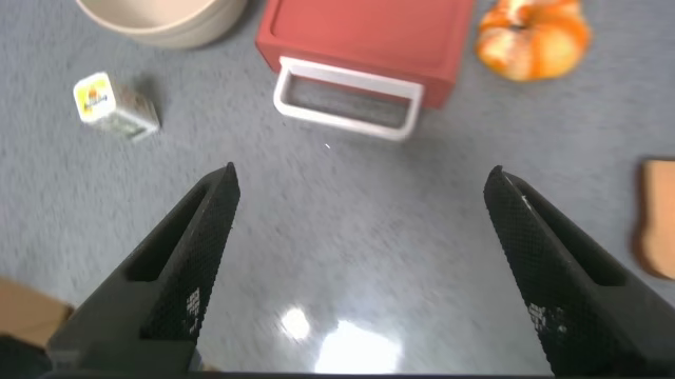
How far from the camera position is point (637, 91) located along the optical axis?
362 millimetres

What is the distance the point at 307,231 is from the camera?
38.6cm

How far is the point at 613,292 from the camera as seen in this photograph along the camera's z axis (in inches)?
2.89

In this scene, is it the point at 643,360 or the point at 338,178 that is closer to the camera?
the point at 643,360

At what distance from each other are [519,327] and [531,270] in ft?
1.010

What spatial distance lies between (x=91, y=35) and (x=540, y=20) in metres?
0.548

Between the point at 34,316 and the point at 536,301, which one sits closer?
the point at 536,301

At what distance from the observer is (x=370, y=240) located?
14.82 inches

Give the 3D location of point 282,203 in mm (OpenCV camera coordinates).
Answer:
(-61, 12, 394)

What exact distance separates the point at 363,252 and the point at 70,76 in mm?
448

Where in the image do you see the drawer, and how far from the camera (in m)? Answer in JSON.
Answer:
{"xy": [369, 40], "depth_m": 0.325}

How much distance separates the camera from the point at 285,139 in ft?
1.321

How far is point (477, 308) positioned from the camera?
35.5cm

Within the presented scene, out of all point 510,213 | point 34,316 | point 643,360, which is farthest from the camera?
point 34,316

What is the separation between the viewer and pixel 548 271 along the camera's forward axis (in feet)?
0.285

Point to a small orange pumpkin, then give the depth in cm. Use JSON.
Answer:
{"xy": [531, 40], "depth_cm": 34.4}

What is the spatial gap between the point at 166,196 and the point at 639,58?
55.6 cm

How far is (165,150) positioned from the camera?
16.53 inches

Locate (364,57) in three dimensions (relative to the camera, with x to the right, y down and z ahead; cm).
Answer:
(2.7, -12.7, 31.9)
